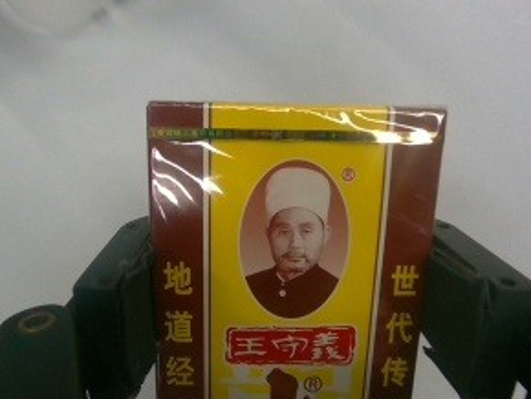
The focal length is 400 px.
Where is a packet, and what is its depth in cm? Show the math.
Position in the image: (293, 187)
Edges: (154, 270), (422, 270)
Span in pixels = 422 - 154 = 268 px
Physical span: about 5.5 cm
Distance from the camera = focal length * physical span / span in pixels = 400 * 5.5 / 268 = 8.2 cm
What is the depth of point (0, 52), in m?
0.193
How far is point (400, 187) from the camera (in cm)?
7.8
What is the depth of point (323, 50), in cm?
19.0
